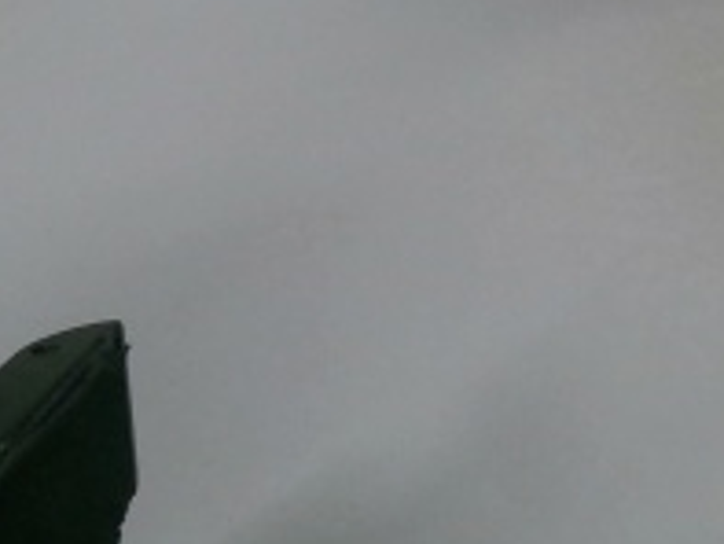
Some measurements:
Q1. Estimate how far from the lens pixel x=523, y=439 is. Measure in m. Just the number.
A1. 0.147

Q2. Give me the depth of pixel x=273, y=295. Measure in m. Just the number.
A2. 0.166

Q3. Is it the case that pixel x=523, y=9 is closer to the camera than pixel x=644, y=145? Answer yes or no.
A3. no

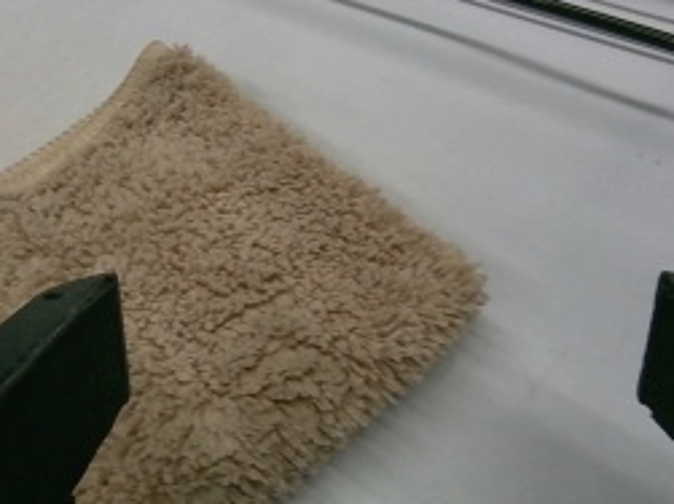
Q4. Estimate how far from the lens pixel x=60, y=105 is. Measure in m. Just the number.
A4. 0.208

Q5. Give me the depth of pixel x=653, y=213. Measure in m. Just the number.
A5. 0.150

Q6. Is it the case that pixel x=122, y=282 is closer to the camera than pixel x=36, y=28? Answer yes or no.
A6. yes

